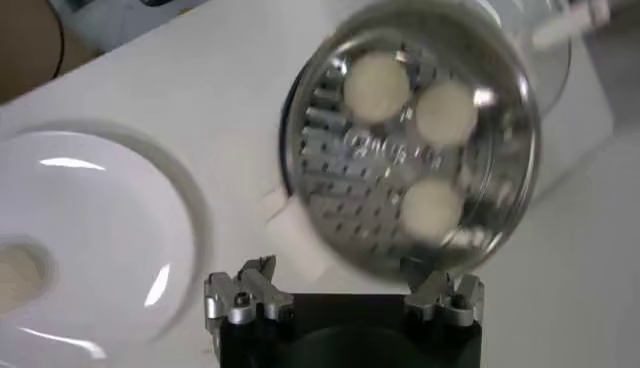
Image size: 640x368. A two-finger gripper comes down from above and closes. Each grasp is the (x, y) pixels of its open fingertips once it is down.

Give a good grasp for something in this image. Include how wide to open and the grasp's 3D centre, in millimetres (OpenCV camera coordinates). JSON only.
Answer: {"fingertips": [[435, 148], [454, 80]], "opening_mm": 87, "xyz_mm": [149, -90, 408]}

